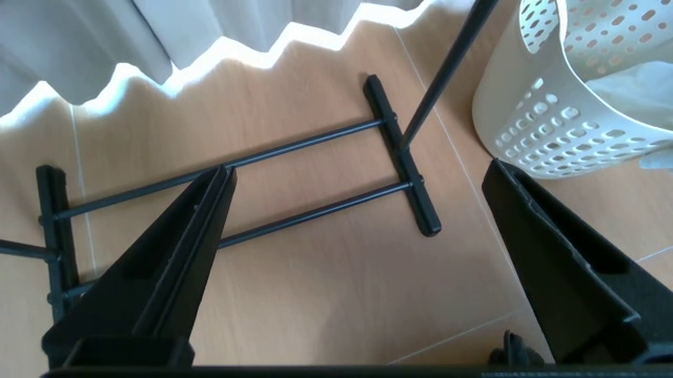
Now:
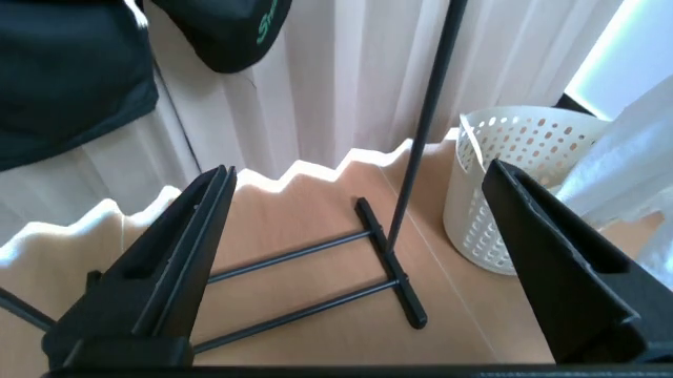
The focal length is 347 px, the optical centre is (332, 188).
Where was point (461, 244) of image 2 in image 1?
[492, 141]
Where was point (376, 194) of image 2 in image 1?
[391, 70]
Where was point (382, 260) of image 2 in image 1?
[393, 157]
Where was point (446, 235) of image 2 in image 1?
[473, 129]
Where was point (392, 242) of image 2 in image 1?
[410, 137]
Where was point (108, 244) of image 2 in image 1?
[58, 136]
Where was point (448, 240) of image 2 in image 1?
[475, 135]
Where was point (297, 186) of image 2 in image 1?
[290, 58]
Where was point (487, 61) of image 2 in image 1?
out of view
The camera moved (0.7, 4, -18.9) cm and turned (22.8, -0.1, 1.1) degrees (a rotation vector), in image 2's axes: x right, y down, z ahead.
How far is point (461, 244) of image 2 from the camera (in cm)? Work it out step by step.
Same point in image 1: (492, 141)
Lens distortion: small
Corrected for the turn = (492, 141) rotated by (-22.8, 0.1, -1.1) degrees = (497, 278)
Parallax in x = 497 − 461 = 36 px
Pixels from centre = 497 − 332 = 165 px
Depth = (focal length × move right − pixels from centre × move ahead) ÷ parallax = (347 × 0.7 − 165 × (-18.9)) ÷ 36 = (242.9 − (-3118.5)) ÷ 36 = 3361.4 ÷ 36 = 93.4 cm
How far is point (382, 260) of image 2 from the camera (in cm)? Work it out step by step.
Same point in image 1: (393, 157)
Lens distortion: small
Corrected for the turn = (393, 157) rotated by (-22.8, 0.1, -1.1) degrees = (397, 297)
Parallax in y = 297 − 260 = 37 px
Pixels from centre = 297 − 188 = 109 px
Depth = (focal length × move down − pixels from centre × move ahead) ÷ parallax = (347 × 4 − 109 × (-18.9)) ÷ 37 = (1388 − (-2060.1)) ÷ 37 = 3448.1 ÷ 37 = 93.2 cm
